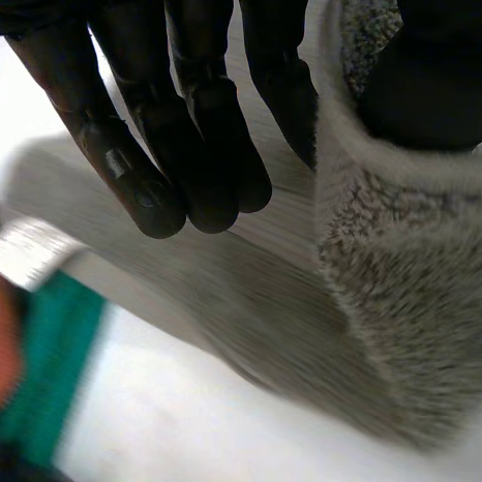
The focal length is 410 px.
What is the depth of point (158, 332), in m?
0.23
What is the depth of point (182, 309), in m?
0.22
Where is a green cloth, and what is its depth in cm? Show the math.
Position in the image: (62, 319)
Edge pixels: (16, 450), (74, 279)
Apparent span = √((74 − 16)² + (450 − 279)²) = 181 px
Real span ≈ 10.1 cm
Depth = focal length × real span ÷ apparent span = 410 × 10.1 ÷ 181 = 22.9 cm
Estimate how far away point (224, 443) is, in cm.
20.6
